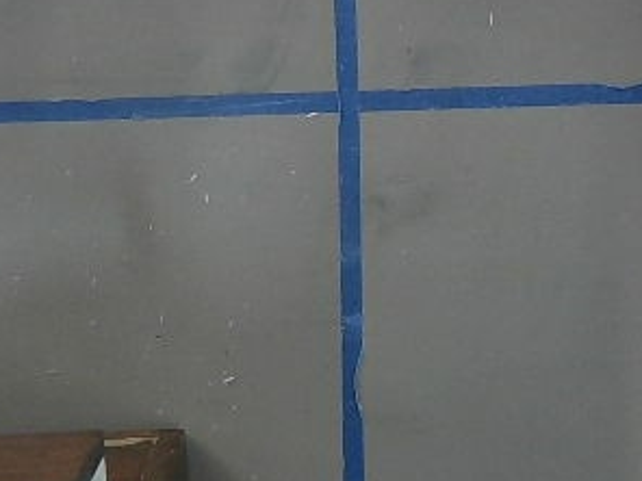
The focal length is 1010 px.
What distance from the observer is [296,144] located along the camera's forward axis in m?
0.462

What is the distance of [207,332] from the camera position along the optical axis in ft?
1.556

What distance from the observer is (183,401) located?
479 millimetres

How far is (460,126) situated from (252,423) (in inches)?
6.71

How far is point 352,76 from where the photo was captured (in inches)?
18.03

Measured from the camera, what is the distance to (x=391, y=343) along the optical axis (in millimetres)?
478

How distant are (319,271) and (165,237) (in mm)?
74

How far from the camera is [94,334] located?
18.62 inches

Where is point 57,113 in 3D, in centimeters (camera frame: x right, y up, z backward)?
(-12.1, 5.8, -45.6)

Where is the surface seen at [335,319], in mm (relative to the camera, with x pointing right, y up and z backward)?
(6, -37, -475)

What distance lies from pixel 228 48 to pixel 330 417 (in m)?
0.180

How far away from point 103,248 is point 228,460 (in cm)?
11.8

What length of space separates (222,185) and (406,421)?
14.2cm

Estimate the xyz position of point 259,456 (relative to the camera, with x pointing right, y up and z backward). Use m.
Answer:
(-0.030, -0.103, -0.484)

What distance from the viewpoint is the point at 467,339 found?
478 millimetres

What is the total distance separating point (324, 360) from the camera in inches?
18.82

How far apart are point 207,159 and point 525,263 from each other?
0.511 feet

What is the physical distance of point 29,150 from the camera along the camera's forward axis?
45.9cm
